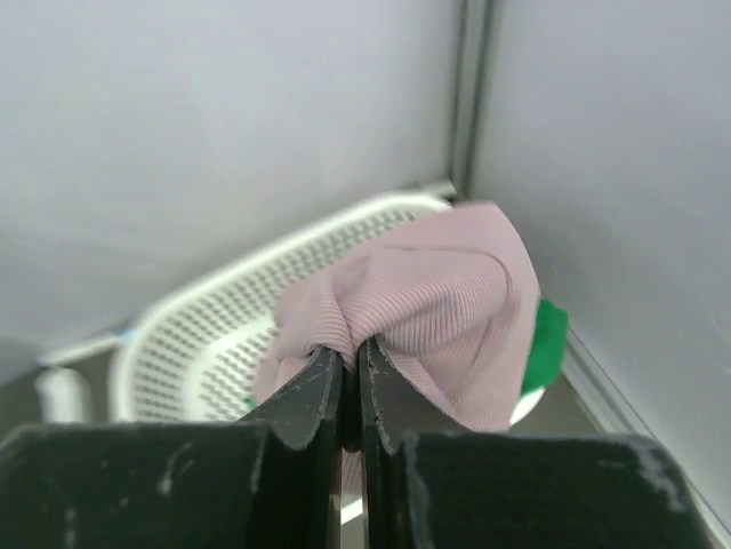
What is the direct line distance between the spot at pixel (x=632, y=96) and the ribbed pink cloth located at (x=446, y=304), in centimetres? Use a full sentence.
The Euclidean distance from the spot at pixel (x=632, y=96) to the ribbed pink cloth located at (x=446, y=304) measures 23.7 centimetres.
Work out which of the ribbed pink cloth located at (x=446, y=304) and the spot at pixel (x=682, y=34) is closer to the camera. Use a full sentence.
Checking the ribbed pink cloth located at (x=446, y=304) against the spot at pixel (x=682, y=34), the one with less depth is the ribbed pink cloth located at (x=446, y=304).
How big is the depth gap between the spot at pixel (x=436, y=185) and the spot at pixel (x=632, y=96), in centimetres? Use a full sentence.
Relative to the camera, the spot at pixel (x=436, y=185) is deeper than the spot at pixel (x=632, y=96) by 27.3 centimetres.
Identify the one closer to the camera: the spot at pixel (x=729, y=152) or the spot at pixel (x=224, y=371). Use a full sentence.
Of the spot at pixel (x=729, y=152) and the spot at pixel (x=224, y=371), the one in front from the camera's view is the spot at pixel (x=729, y=152).
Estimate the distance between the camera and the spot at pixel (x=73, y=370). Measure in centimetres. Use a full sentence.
Relative to the camera, the spot at pixel (x=73, y=370) sits at a depth of 48.9 centimetres.
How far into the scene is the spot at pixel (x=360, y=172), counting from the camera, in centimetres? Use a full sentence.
Along the camera's viewing axis, the spot at pixel (x=360, y=172) is 49.2 centimetres out.
